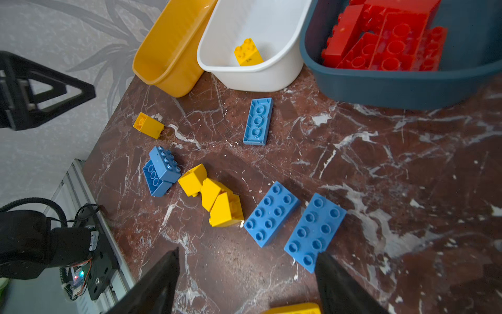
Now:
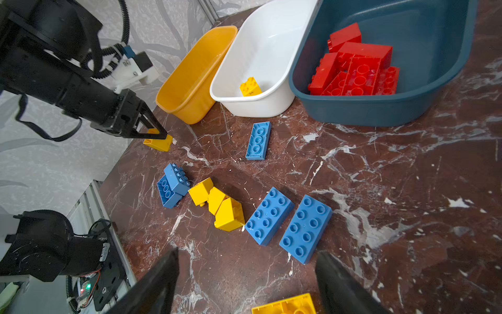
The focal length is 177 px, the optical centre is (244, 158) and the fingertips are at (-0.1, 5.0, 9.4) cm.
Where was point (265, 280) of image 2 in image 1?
[267, 282]
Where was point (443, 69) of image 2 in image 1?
out of view
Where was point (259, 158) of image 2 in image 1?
[259, 143]
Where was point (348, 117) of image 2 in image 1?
[372, 96]
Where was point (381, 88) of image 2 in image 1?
[419, 57]
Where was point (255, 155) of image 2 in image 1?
[254, 140]
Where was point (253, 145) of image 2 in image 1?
[251, 127]
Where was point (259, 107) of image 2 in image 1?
[259, 80]
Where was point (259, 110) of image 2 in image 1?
[259, 83]
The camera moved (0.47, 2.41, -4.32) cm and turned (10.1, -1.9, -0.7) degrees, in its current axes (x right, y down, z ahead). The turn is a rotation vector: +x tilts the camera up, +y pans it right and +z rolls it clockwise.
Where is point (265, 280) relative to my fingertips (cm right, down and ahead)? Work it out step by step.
In image 1: (267, 282)
Lens distortion: small
With the camera's turn undone = (267, 282) rotated by (-10.1, 1.9, 0.7) degrees = (275, 337)
Parallax in y = 337 − 280 = 57 px
Pixels from centre = 337 − 158 = 179 px
Depth = (focal length × move down − pixels from centre × move ahead) ÷ parallax = (177 × 2.41 − 179 × (-4.32)) ÷ 57 = (426.57 − (-773.28)) ÷ 57 = 1199.85 ÷ 57 = 21.0 cm
Right of the camera ≈ 2.5 cm
Down from the camera ≈ 13.5 cm
From the fingertips = (right, down, depth) − fingertips = (2.5, 13.5, 21.0) − (-0.1, 5.0, 9.4) = (2.6, 8.5, 11.6) cm
Would the fingertips close on that exact spot? no
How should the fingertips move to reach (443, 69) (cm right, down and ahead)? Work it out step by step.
In image 1: out of view, so can't triangulate
Estimated depth ≈ 18.5 cm
Right of the camera ≈ 20.9 cm
Down from the camera ≈ -8.7 cm
From the fingertips = (right, down, depth) − fingertips = (20.9, -8.7, 18.5) − (-0.1, 5.0, 9.4) = (21.0, -13.7, 9.1) cm
Would the fingertips close on that exact spot? no
